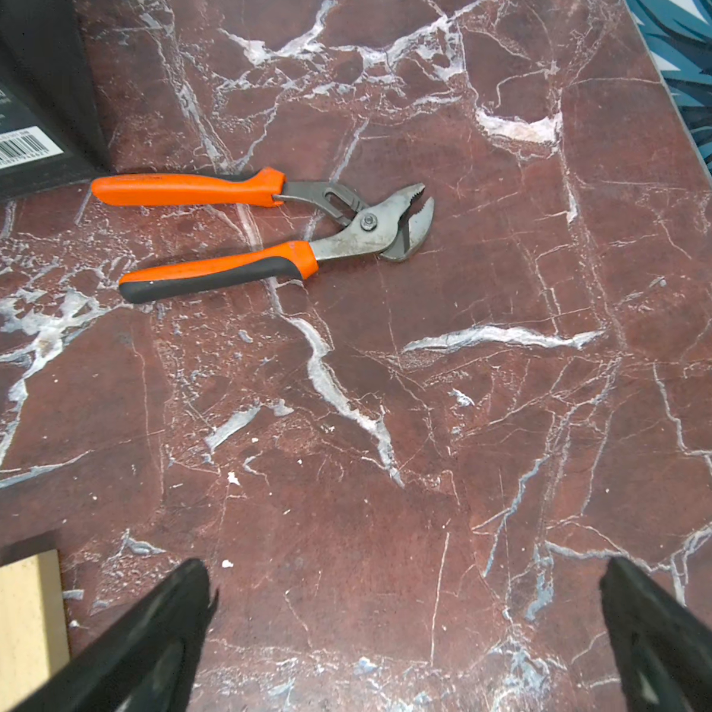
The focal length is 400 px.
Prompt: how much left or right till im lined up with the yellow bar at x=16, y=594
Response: Left by 18.4 cm

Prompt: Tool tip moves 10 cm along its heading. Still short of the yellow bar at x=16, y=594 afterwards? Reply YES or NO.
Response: NO

